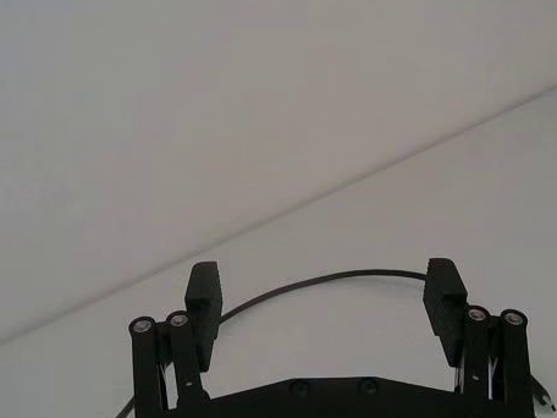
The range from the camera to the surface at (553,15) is 23 in.
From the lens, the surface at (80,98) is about 15 in away.
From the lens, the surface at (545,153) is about 19 in away.
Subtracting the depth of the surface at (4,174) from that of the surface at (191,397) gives -10 in.
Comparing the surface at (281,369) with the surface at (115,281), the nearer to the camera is the surface at (281,369).
